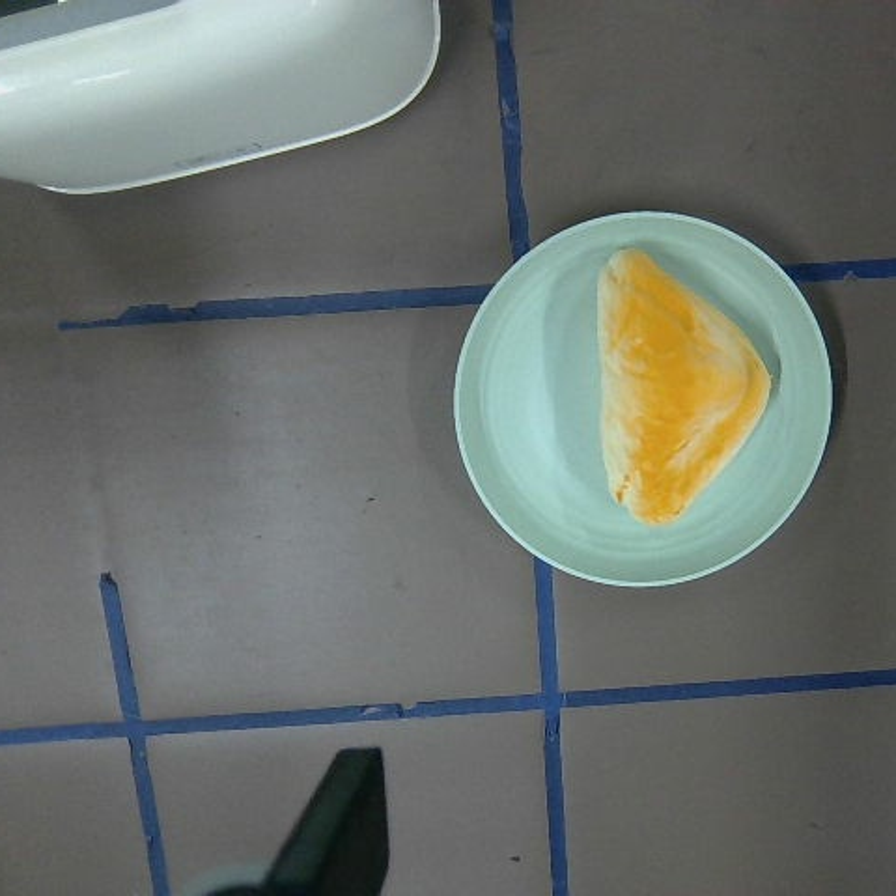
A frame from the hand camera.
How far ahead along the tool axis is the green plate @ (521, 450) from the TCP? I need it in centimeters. 31.3
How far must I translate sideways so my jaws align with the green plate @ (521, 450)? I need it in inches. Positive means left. 1.8
